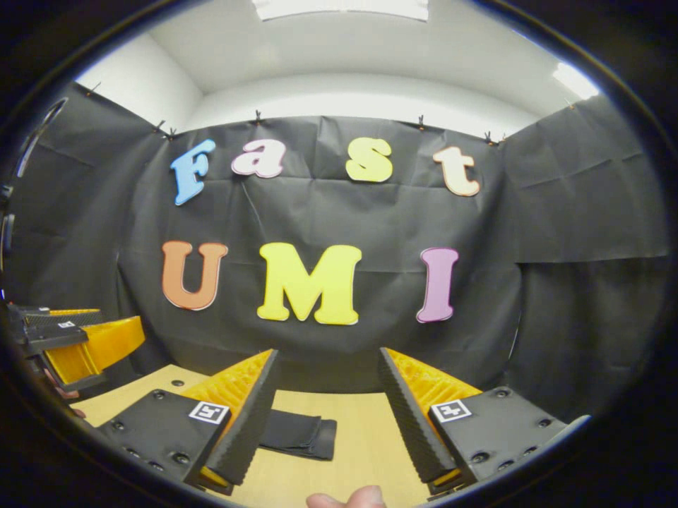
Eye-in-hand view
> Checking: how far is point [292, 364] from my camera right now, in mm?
756
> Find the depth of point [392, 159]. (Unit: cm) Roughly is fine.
96
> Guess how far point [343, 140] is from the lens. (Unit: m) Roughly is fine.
0.98
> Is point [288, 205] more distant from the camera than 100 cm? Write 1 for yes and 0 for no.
0
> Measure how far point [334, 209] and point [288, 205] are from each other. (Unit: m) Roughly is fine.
0.18
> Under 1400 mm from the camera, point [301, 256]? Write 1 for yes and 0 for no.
1
